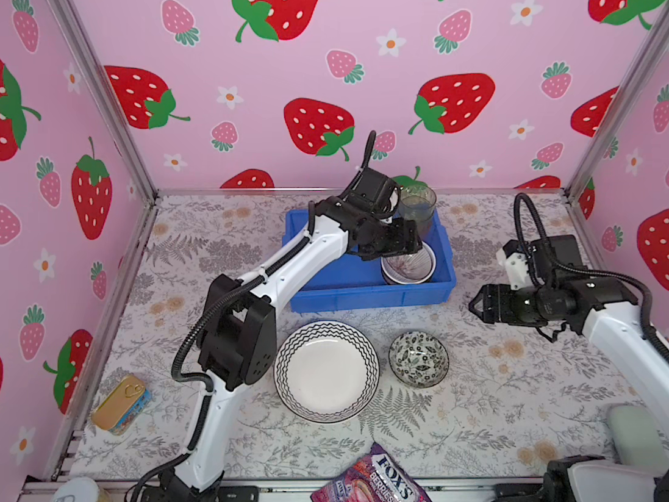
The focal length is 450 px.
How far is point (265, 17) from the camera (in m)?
0.917
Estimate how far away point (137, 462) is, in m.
0.809
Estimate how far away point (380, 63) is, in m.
0.995
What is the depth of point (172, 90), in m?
1.040
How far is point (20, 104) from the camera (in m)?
0.774
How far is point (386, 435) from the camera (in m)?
0.840
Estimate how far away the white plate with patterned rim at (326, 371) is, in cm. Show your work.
Endpoints: (326, 319), (326, 423)
Real size ≈ 20.1 cm
Apparent size = 423 − 319 = 104 px
Depth = focal length × real size / apparent size = 450 × 20.1 / 104 = 87.0 cm
